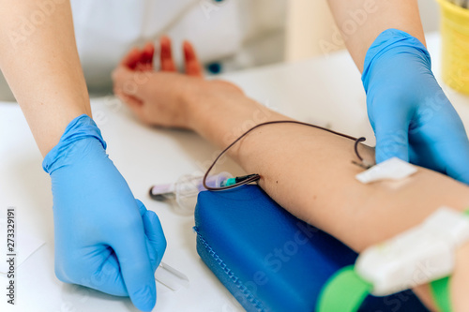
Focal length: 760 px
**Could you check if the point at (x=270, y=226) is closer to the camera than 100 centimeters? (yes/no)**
yes

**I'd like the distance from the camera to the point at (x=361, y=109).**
102.1 centimeters

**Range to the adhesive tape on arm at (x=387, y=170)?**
69.2 centimeters

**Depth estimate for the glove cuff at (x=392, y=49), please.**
82.7 centimeters

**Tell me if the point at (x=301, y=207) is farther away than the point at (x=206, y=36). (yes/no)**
no

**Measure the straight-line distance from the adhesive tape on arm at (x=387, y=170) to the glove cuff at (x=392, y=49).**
19.0 centimeters

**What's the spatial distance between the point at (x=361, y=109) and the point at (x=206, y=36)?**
29.5 centimeters

